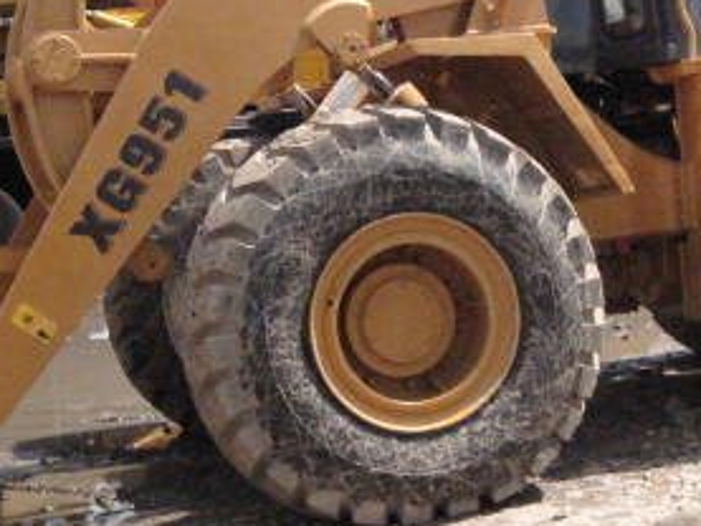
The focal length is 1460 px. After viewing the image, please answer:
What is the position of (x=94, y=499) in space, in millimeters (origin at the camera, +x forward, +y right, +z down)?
(5549, -941, 869)

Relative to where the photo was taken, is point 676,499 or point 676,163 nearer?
point 676,499

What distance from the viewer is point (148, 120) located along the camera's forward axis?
15.5ft

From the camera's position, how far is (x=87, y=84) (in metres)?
4.91

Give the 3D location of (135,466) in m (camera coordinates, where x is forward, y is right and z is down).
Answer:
(6.03, -0.86, 0.82)

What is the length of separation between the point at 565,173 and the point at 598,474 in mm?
1197

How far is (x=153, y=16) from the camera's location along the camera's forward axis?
4992 mm

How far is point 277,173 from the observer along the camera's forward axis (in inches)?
182

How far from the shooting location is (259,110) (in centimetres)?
563

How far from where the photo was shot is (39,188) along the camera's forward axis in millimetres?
4941

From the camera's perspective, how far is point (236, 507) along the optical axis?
5172 millimetres

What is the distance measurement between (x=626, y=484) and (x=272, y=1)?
2.05 metres

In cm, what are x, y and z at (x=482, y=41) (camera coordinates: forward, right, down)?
(499, 45, -76)

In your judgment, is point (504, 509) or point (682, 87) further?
point (682, 87)

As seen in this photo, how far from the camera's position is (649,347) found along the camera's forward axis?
26.7ft

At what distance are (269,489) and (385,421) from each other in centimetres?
43

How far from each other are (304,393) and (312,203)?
59cm

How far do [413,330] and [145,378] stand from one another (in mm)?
1716

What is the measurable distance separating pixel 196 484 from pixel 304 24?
1822 mm

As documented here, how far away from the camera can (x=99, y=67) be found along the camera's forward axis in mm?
4918

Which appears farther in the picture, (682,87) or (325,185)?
(682,87)
